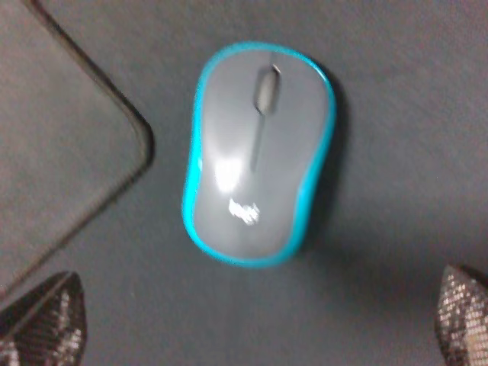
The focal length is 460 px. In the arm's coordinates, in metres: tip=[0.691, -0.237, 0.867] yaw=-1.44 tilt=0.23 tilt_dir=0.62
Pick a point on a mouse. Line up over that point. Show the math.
Mouse: at (263, 122)
Where the gripper would land: (265, 221)
Error right in the picture ≈ -0.002 m
Error up in the picture ≈ 0.041 m
Picture right, in the arm's axes = (cos(yaw), sin(yaw)) = (cos(-1.44), sin(-1.44)) = (0.130, -0.991)
Picture up, in the arm's axes = (-sin(yaw), cos(yaw)) = (0.991, 0.130)
Move = error right * picture right + error up * picture up = -0.002 * (0.130, -0.991) + 0.041 * (0.991, 0.130) = (0.040, 0.007) m
Goal = tip + move = (0.691, -0.237) + (0.040, 0.007) = (0.731, -0.230) m
Length of the move = sqrt(0.040^2 + 0.007^2) = 0.041 m
Lined up already (within 0.02 m)? 0.041 >= 0.02, so no
